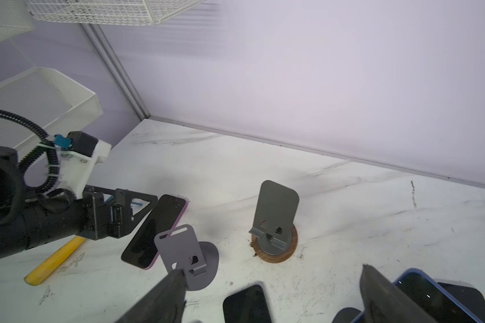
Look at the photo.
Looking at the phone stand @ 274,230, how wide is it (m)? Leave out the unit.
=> 0.074
